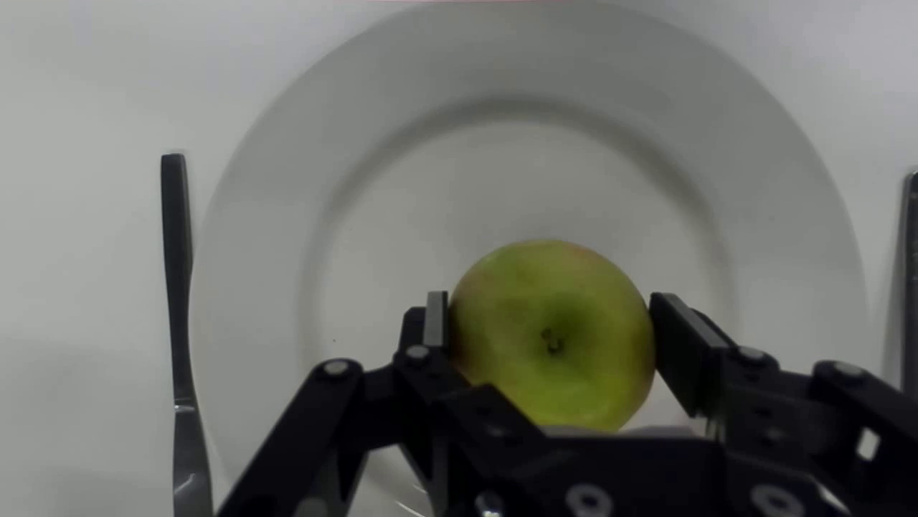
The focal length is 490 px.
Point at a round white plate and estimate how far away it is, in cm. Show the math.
Position in the image: (498, 124)
Edges: (195, 266), (815, 154)
Span in the image = sqrt((815 - 195)**2 + (266 - 154)**2) = 630 px
Actual span ~ 24.6 cm
Distance = focal length * actual span / span in the image = 490 * 24.6 / 630 = 19.1 cm
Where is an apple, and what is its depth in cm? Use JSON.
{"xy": [549, 317], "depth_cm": 14.6}
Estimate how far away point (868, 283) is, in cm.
20.4
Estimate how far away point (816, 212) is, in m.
0.188
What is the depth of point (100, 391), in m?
0.221
